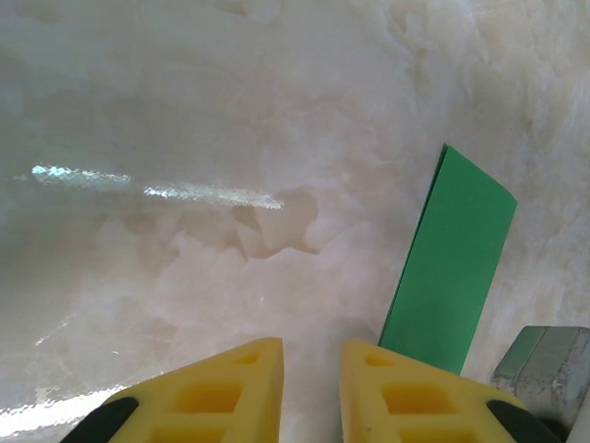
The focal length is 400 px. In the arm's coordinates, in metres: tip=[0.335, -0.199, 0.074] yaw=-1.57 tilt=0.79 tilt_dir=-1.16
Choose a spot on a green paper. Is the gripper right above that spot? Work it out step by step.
Green paper: at (455, 251)
Going straight down, the gripper lands at: (193, 288)
Error right in the picture ~ 0.165 m
Error up in the picture ~ -0.015 m (as if seen from straight overhead; perspective puts the point's pixel above the landing spot)
Picture right, in the arm's axes = (cos(yaw), sin(yaw)) = (cos(-1.57), sin(-1.57)) = (0.001, -1.000)
Picture up, in the arm's axes = (-sin(yaw), cos(yaw)) = (1.000, 0.001)
Move = error right * picture right + error up * picture up = 0.165 * (0.001, -1.000) + (-0.015) * (1.000, 0.001) = (-0.015, -0.165) m
Goal = tip + move = (0.335, -0.199) + (-0.015, -0.165) = (0.320, -0.364) m
Distance to move = sqrt((-0.015)**2 + (-0.165)**2) = 0.166 m
Lined up (within 0.02 m)? 0.166 >= 0.02, so no
